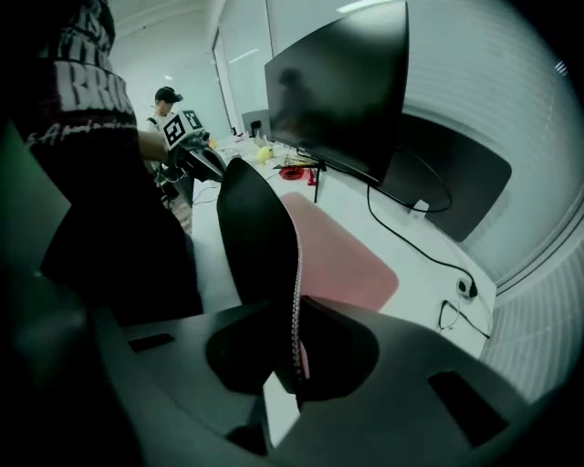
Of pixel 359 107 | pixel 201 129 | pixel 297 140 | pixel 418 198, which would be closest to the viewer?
pixel 359 107

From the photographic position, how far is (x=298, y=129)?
1.349 ft

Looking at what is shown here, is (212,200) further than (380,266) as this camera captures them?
Yes

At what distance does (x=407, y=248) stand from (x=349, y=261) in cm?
15.4

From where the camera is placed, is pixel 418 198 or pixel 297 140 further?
pixel 297 140

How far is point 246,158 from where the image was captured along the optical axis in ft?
2.33

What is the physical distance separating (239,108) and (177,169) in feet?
5.46

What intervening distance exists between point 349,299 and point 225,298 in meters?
0.23

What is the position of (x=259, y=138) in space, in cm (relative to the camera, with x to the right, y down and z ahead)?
(-21.9, -56.8, 75.7)

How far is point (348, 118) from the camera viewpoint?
9.55 inches

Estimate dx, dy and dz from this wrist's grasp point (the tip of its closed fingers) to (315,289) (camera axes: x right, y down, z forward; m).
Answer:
(0.045, 0.058, 0.132)

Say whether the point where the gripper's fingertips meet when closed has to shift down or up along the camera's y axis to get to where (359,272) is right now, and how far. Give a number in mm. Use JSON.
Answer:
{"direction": "down", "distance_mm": 32}

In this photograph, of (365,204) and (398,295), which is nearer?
(398,295)

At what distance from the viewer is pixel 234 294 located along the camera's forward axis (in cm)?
24.1

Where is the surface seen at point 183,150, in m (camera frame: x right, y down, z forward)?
(-0.236, -0.169, 0.223)

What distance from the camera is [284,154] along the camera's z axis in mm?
685

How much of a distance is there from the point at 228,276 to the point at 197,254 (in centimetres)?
12.6

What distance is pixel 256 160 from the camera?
670 millimetres

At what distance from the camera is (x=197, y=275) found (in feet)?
0.90

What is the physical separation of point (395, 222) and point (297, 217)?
0.27 meters

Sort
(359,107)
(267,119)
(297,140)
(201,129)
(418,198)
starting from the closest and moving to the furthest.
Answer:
1. (359,107)
2. (201,129)
3. (418,198)
4. (297,140)
5. (267,119)

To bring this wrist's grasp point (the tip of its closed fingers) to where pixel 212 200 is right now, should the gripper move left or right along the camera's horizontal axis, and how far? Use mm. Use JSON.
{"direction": "left", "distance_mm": 308}

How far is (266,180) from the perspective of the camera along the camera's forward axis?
52.3 centimetres

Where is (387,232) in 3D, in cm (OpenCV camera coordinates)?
(23.4, 0.8, 31.0)

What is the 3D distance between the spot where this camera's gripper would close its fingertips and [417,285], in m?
0.28

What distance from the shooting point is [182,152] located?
0.23m

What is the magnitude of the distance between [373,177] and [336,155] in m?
0.12
